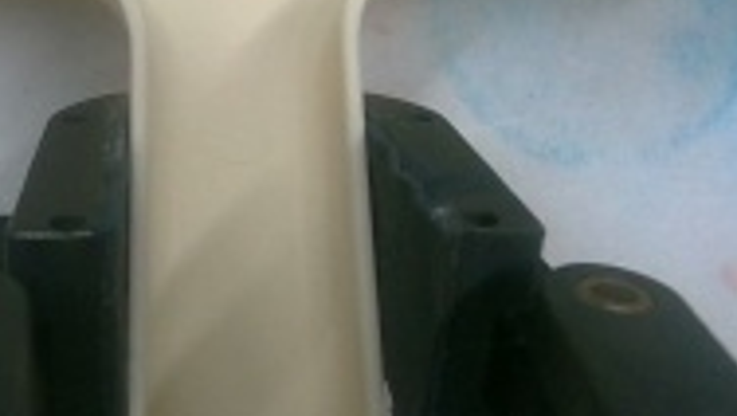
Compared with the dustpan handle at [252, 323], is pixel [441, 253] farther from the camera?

no

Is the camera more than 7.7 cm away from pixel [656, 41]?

yes

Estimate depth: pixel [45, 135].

about 8.3 cm

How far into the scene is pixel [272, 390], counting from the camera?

about 9.9 cm

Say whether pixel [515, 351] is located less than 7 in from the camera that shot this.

yes

